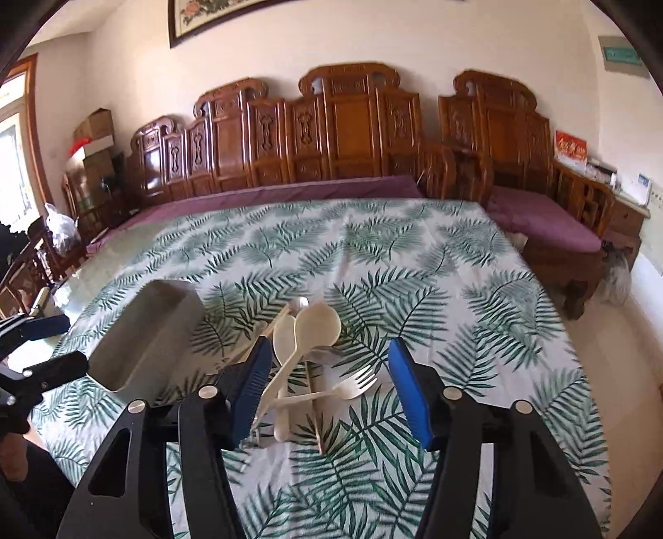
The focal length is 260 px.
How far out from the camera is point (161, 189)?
4.706ft

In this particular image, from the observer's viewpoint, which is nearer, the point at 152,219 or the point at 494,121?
the point at 494,121

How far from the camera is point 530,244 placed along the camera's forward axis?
63.6 cm

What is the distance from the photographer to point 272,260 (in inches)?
18.31

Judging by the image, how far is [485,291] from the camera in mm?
337

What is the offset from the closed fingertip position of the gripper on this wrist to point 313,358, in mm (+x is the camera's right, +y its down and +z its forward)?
(-20, 54, 157)

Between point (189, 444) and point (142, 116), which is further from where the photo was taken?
point (142, 116)

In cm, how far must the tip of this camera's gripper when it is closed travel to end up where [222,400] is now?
6.8

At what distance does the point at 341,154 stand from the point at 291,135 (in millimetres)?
289

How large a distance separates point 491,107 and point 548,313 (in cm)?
122.6

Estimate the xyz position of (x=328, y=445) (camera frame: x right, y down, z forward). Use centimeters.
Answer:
(-0.1, 15.3, 20.2)

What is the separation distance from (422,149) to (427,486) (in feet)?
4.071

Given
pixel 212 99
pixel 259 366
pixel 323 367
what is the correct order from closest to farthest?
pixel 259 366, pixel 323 367, pixel 212 99

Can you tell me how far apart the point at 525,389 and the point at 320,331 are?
0.841 feet

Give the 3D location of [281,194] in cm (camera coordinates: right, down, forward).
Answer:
(-22.2, -39.3, 112.1)

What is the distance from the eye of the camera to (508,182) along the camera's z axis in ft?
3.368

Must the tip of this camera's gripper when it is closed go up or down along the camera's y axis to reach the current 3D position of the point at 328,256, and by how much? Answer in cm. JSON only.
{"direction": "up", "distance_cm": 7.8}

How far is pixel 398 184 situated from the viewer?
106.8 cm

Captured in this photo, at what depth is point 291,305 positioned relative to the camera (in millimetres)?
350

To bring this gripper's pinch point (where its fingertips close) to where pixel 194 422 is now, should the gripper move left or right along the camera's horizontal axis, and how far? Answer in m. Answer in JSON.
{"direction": "left", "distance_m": 0.041}

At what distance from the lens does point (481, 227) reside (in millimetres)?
498

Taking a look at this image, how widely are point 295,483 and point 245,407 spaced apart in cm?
16.4

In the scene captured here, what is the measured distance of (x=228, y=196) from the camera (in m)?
1.236

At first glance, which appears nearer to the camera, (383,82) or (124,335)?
(124,335)

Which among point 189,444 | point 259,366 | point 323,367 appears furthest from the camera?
point 323,367

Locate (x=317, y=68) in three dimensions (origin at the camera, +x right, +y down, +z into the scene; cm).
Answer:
(-6.4, -108.8, 97.9)

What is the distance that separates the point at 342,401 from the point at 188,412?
0.202 metres
